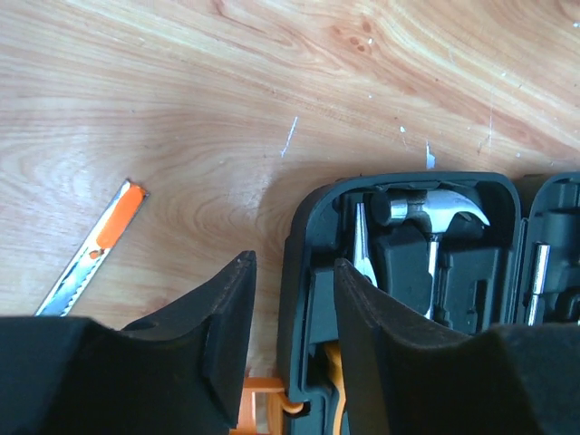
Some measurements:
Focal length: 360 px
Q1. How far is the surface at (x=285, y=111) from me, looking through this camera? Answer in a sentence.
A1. Measured from the camera, the surface at (x=285, y=111) is 0.175 metres away.

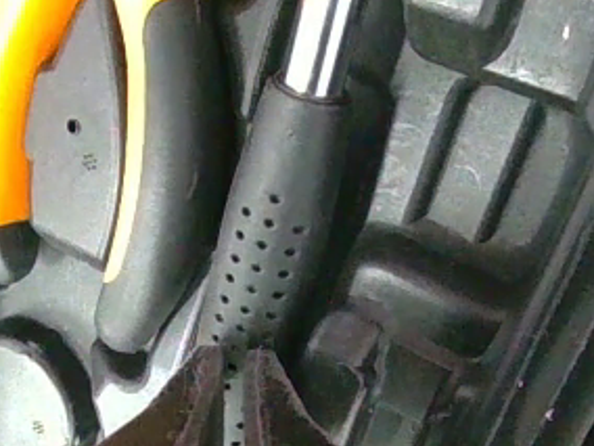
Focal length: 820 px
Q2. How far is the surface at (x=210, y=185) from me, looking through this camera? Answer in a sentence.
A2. Measured from the camera, the surface at (x=210, y=185) is 0.147 metres away.

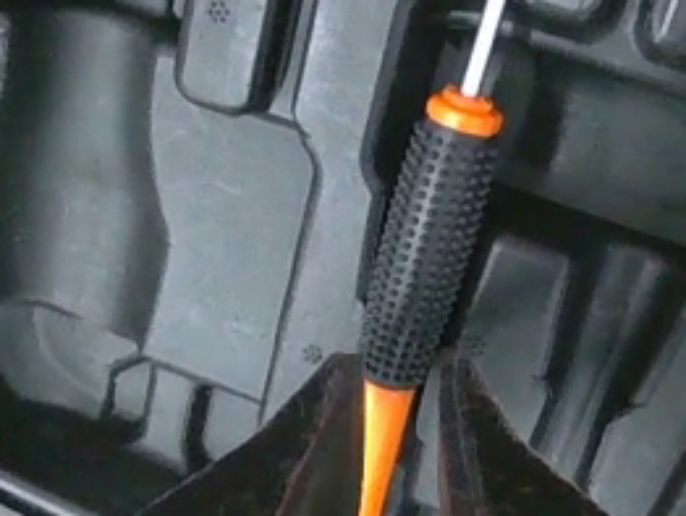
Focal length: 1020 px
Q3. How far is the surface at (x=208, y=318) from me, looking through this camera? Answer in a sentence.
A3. Measured from the camera, the surface at (x=208, y=318) is 0.185 metres away.

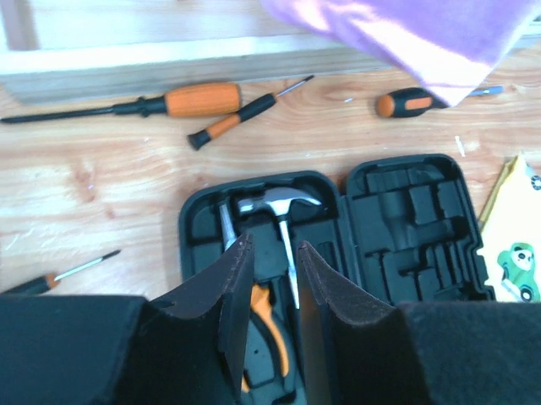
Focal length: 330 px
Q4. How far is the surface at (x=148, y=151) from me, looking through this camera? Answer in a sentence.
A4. Measured from the camera, the surface at (x=148, y=151) is 0.281 metres away.

